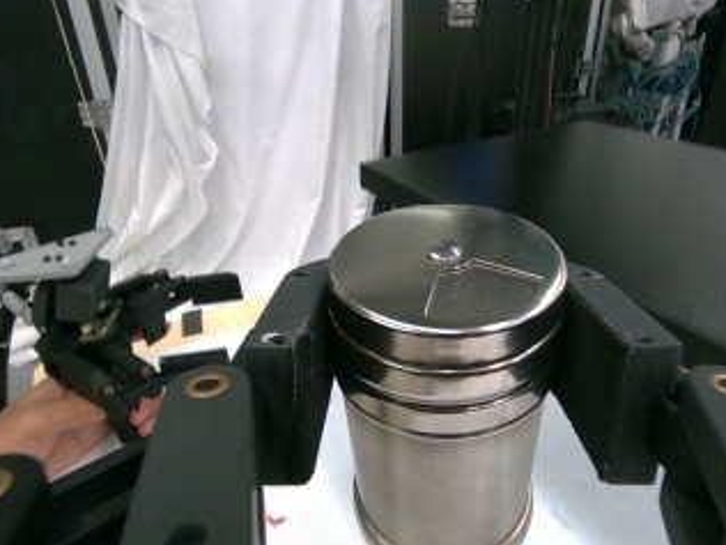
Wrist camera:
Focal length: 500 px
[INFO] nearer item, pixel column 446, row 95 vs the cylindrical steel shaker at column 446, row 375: cylindrical steel shaker at column 446, row 375
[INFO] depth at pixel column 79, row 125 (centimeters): 156.1
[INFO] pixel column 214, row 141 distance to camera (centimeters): 165.3
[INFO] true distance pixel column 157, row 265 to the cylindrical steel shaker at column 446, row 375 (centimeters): 174.5
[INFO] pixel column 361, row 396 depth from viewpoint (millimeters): 82
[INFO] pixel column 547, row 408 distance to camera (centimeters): 40.6
